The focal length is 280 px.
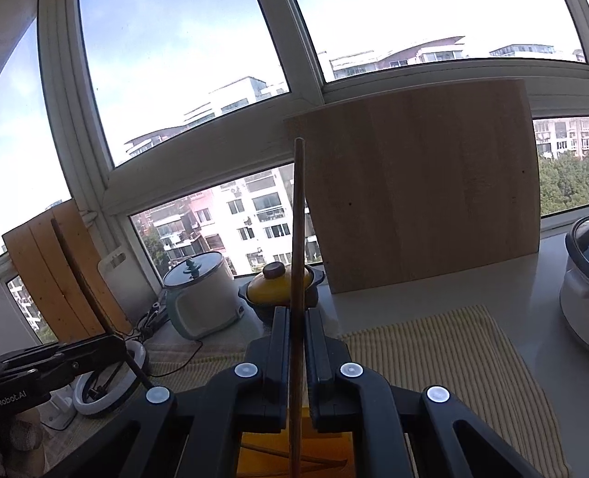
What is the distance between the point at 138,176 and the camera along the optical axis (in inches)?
27.23

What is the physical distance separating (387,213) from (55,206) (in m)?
0.856

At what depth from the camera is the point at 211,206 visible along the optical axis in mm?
762

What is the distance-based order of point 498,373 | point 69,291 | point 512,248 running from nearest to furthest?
point 498,373 < point 512,248 < point 69,291

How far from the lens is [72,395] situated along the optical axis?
1.528 feet

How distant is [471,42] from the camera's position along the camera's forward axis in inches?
18.29

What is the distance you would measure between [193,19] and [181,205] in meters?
0.529

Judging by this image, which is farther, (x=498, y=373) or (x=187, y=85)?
(x=187, y=85)

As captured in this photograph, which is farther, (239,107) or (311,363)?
(239,107)

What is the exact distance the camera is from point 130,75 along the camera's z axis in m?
0.599

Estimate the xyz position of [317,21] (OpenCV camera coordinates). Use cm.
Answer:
(5.6, -50.9, 51.6)

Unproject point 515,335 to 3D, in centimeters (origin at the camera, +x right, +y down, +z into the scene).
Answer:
(37.9, 16.5, 35.5)

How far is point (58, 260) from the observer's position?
22.06 inches

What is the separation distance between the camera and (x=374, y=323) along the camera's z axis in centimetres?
52.6

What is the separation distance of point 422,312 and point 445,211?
0.217 m

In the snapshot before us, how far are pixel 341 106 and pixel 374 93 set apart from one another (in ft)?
0.352

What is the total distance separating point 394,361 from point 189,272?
49.2 centimetres

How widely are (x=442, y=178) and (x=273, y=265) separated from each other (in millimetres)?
410

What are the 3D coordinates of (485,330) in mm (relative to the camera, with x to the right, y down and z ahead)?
(331, 158, 391)

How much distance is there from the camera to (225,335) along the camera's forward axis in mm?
626

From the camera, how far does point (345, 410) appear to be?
0.222ft

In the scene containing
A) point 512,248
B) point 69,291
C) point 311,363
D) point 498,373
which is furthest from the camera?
point 69,291

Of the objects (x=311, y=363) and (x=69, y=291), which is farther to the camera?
(x=69, y=291)
